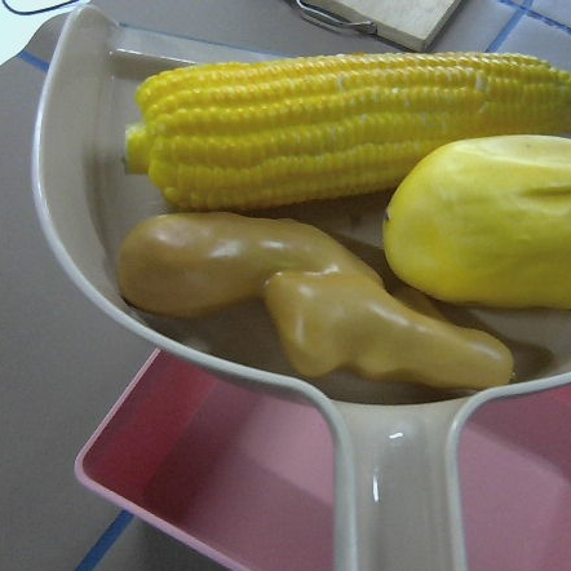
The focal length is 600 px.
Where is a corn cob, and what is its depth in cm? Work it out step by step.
Location: (237, 136)
Edges: (362, 54), (372, 192)
Size in pixels = sqrt((372 - 362)^2 + (192 - 54)^2) = 138 px
Real size: about 4.7 cm
Depth = focal length * real size / size in pixels = 600 * 4.7 / 138 = 20.4 cm
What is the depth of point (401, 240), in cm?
19.9
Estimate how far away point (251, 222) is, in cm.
19.3
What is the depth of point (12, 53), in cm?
62.0
